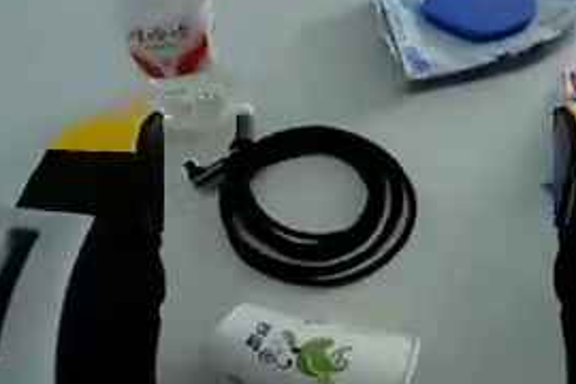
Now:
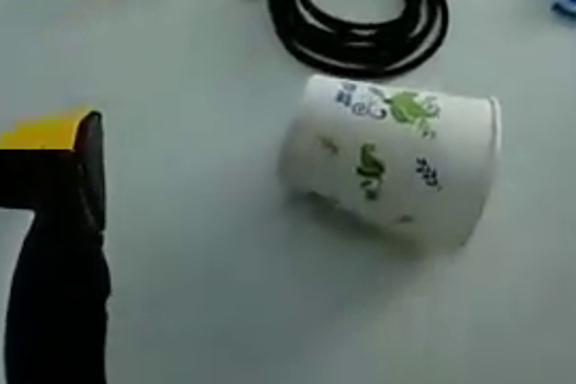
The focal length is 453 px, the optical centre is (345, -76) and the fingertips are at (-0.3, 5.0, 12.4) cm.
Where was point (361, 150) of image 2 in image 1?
out of view
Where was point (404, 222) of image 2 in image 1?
out of view
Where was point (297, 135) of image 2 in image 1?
[207, 366]
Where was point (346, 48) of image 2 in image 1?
[293, 254]
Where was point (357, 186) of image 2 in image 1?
out of view
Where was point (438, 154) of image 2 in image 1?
out of view
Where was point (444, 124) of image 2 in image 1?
[351, 375]
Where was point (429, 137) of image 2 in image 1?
out of view
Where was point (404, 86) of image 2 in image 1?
[333, 318]
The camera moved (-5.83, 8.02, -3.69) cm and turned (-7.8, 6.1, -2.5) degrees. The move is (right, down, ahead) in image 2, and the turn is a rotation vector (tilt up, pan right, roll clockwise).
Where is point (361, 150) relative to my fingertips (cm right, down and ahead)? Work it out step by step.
In image 1: out of view, so can't triangulate
Depth ~ 15.9 cm
Right of the camera ~ 0.6 cm
Down from the camera ~ 8.7 cm
Offset = (right, down, depth) - fingertips = (0.6, 8.7, 15.9) - (-0.3, 5.0, 12.4) = (0.9, 3.7, 3.5) cm
If I closed now, would that point be between the fingertips? no
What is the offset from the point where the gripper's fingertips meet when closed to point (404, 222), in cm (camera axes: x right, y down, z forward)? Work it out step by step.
In image 1: out of view, so can't triangulate
Depth ~ 15.0 cm
Right of the camera ~ 2.3 cm
Down from the camera ~ 11.8 cm
Offset = (right, down, depth) - fingertips = (2.3, 11.8, 15.0) - (-0.3, 5.0, 12.4) = (2.6, 6.8, 2.6) cm
If I closed now, would that point be between the fingertips? no
